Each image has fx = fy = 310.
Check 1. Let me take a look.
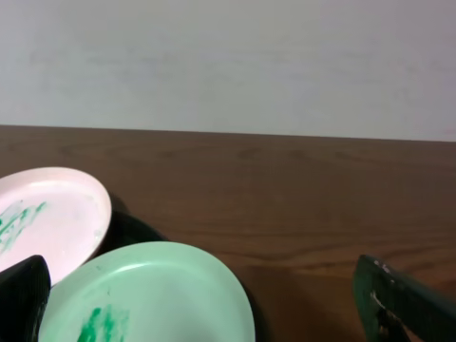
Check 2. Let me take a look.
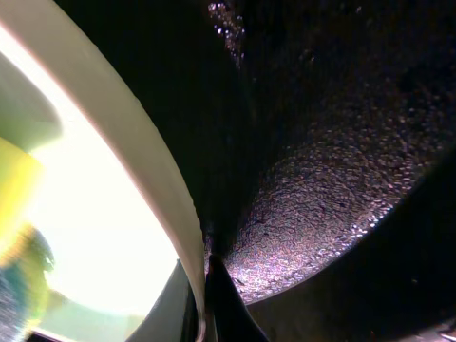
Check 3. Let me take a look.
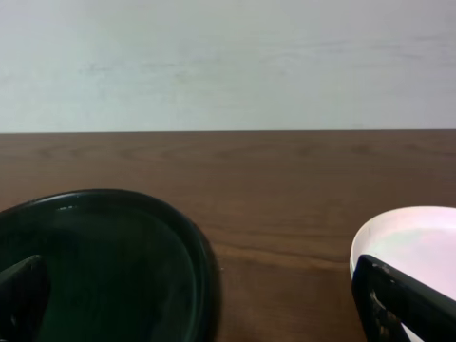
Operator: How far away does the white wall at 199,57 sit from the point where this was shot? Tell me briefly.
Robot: Depth: 21.8 inches.
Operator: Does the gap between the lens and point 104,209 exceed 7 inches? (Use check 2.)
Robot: No
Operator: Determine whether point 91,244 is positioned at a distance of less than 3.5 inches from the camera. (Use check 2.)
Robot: No
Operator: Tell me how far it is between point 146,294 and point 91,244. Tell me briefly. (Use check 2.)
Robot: 1.3 inches or so.
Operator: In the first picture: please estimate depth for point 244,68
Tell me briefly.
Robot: About 21.2 inches.
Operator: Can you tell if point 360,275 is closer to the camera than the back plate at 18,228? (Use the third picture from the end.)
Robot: Yes
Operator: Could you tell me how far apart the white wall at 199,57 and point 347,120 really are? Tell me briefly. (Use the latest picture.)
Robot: About 11.3 inches.
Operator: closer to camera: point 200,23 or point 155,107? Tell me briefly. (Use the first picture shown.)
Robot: Point 200,23 is in front.
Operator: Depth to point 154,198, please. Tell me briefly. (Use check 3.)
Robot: Looks like 16.2 inches.
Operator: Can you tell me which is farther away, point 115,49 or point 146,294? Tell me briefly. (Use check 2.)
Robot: That's point 146,294.
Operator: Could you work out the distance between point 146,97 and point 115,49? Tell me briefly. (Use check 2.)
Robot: approx 0.6 inches
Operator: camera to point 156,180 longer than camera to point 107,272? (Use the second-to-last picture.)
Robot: No
